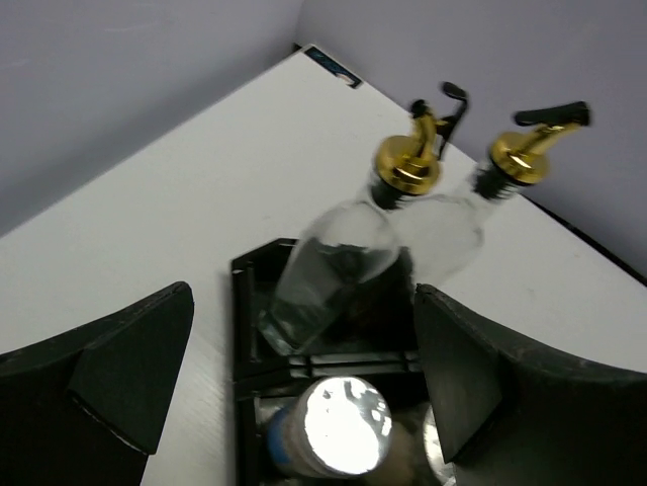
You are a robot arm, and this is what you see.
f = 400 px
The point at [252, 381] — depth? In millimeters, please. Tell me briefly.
The depth of the point at [252, 381] is 333mm.
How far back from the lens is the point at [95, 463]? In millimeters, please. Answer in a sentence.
Looking through the camera, the point at [95, 463] is about 86mm away.
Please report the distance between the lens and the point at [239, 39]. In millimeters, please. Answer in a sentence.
From the viewpoint of this photo, the point at [239, 39] is 559mm away.
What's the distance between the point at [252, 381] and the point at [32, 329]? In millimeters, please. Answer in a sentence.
A string stretched from the point at [252, 381] to the point at [32, 329] would measure 200mm.
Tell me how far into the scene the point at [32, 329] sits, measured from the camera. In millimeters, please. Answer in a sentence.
In camera coordinates, the point at [32, 329] has a depth of 345mm.
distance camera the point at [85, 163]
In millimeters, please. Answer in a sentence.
The picture puts the point at [85, 163] at a depth of 455mm.
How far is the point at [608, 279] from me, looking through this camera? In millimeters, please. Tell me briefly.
From the lens, the point at [608, 279] is about 611mm away.
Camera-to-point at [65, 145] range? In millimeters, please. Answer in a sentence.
In this image, the depth of the point at [65, 145] is roughly 414mm.
